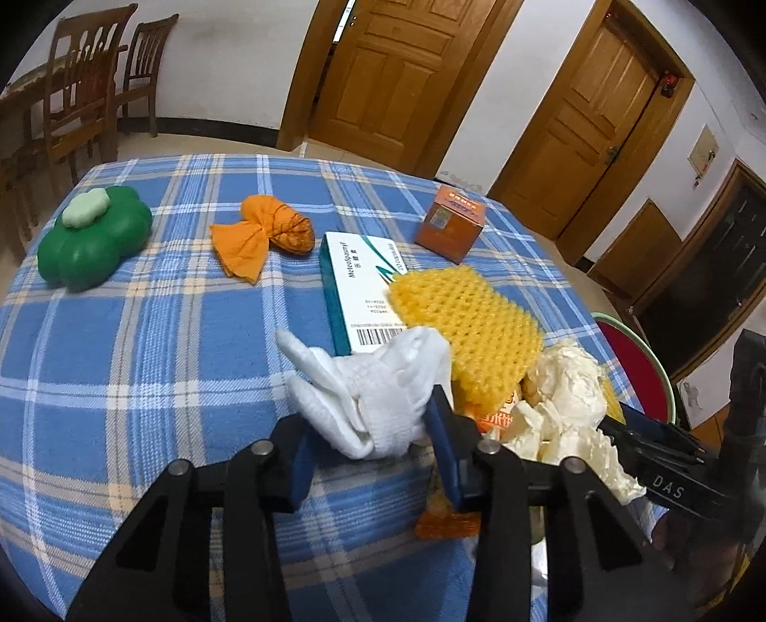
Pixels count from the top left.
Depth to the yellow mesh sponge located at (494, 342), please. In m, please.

0.141 m

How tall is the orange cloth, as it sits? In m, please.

0.023 m

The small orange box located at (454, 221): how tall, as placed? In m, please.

0.044 m

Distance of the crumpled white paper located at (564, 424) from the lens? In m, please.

0.098 m

